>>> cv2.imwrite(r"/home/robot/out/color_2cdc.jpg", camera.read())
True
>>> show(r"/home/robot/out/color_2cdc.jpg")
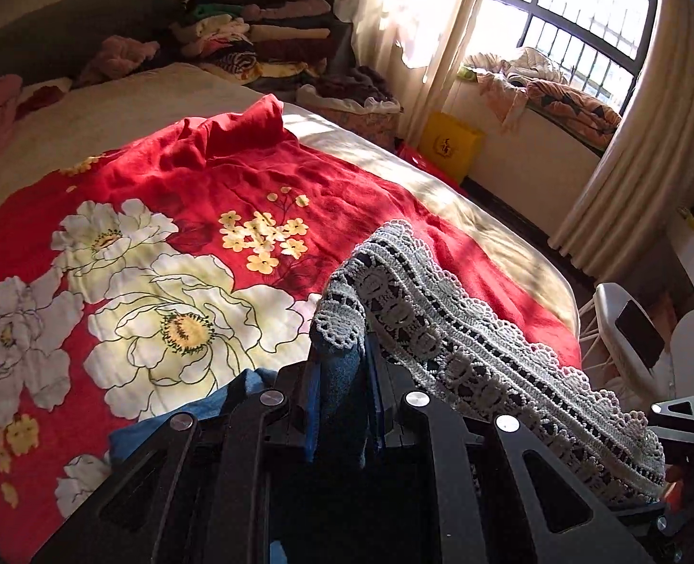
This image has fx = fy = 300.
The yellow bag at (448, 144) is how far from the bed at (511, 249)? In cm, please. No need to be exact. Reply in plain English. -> ~121 cm
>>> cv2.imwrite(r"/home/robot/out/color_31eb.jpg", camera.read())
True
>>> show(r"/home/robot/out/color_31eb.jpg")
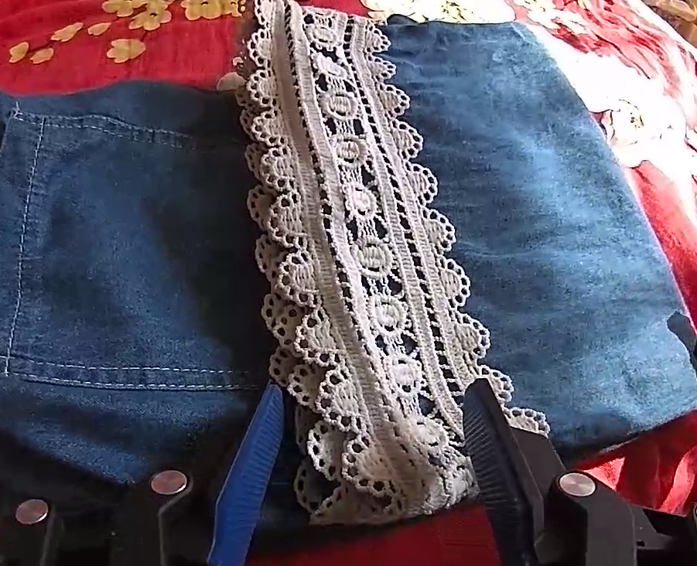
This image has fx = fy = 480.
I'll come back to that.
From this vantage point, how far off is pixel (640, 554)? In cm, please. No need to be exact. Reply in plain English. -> The depth is 6 cm.
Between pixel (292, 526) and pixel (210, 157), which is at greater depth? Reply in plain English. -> The more distant is pixel (210, 157).
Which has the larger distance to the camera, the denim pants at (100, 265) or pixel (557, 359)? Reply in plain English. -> Pixel (557, 359) sits farther back.
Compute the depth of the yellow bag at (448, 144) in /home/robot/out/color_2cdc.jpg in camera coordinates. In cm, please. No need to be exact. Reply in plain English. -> 137 cm, roughly.
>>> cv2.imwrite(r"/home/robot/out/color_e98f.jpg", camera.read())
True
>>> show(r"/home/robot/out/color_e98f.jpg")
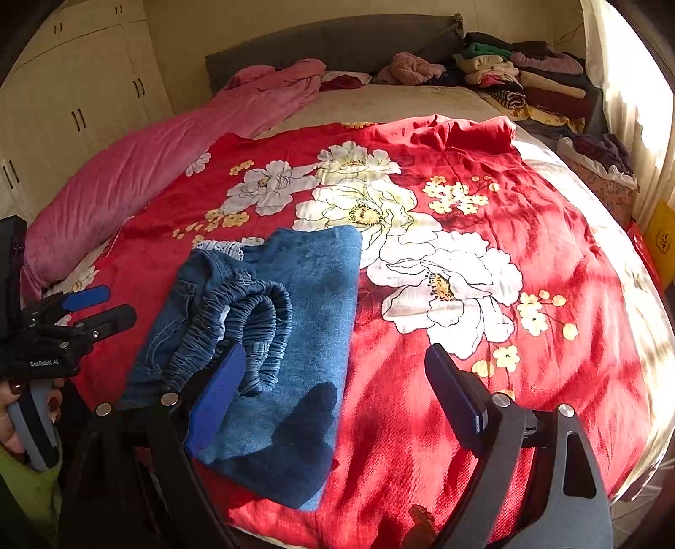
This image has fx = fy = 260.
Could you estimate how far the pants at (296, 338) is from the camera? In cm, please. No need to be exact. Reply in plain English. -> It's about 20 cm away.
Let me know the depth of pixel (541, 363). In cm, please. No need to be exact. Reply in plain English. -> Roughly 15 cm from the viewpoint.
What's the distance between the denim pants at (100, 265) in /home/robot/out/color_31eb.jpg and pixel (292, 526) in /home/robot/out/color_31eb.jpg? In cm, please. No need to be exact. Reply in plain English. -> About 10 cm, straight-line.
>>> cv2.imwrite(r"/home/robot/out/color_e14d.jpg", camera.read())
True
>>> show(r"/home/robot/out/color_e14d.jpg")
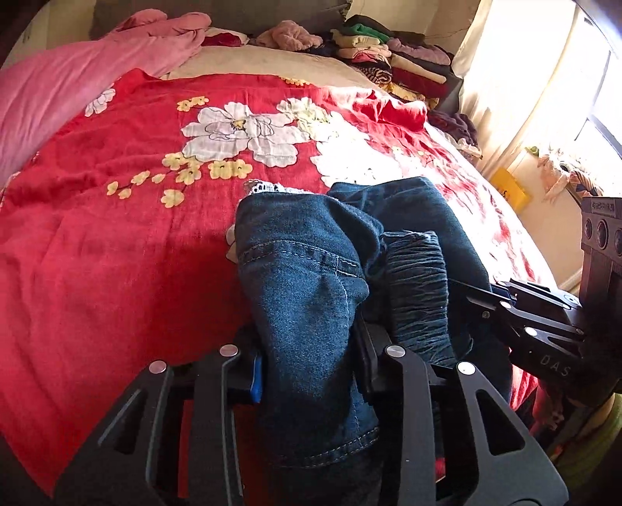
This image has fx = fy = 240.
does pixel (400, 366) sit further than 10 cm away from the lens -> No.
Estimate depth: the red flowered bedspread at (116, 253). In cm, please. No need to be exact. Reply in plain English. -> 14 cm, roughly.
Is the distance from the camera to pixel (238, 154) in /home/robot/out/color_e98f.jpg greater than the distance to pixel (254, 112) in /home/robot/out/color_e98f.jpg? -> No.
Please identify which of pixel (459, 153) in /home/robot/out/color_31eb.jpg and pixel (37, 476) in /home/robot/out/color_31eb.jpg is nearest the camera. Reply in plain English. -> Going with pixel (37, 476) in /home/robot/out/color_31eb.jpg.
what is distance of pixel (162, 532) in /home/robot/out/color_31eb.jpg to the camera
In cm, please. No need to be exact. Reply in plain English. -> Looks like 6 cm.
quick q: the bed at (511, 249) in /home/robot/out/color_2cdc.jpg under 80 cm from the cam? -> Yes.
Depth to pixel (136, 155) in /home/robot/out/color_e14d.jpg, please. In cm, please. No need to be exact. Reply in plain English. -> Somewhere near 20 cm.
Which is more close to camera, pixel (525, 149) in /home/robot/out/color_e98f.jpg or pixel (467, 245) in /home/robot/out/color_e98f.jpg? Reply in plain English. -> Looks like pixel (467, 245) in /home/robot/out/color_e98f.jpg.
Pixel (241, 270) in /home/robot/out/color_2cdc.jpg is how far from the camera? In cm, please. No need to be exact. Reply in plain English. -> That's 26 cm.
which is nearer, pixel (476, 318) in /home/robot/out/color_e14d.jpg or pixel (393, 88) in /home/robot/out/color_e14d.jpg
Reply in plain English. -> I'd say pixel (476, 318) in /home/robot/out/color_e14d.jpg.
